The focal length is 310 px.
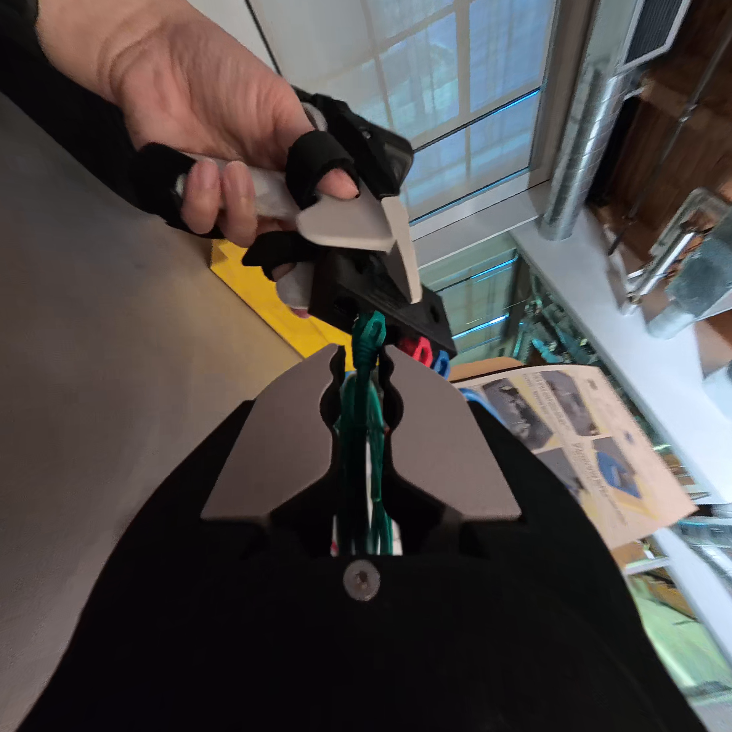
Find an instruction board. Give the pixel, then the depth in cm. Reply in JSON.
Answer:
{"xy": [574, 435], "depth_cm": 50.0}

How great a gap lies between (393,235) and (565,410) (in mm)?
512

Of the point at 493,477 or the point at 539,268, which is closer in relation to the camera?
the point at 493,477

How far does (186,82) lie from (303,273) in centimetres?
10.2

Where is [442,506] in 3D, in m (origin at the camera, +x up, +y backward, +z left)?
(-0.030, -0.065, -0.016)

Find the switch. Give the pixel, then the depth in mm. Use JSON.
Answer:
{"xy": [420, 313], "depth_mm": 171}

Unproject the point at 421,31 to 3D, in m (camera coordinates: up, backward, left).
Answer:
(2.384, -2.191, -0.396)

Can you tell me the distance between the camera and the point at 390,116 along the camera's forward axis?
257.3cm

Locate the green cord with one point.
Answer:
(363,396)

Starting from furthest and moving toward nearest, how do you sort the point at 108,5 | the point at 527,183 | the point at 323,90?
the point at 527,183
the point at 323,90
the point at 108,5

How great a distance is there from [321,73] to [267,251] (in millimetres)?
2914

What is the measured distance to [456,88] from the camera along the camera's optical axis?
8.305 feet

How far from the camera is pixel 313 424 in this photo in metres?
0.087

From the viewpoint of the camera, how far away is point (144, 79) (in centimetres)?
14.4

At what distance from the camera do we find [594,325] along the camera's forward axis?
275.3 centimetres

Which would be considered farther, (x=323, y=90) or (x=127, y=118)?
(x=323, y=90)

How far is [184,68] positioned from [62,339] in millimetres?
143

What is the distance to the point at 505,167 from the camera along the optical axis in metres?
3.237

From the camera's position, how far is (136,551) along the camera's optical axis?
58 millimetres

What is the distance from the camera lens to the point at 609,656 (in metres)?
0.043
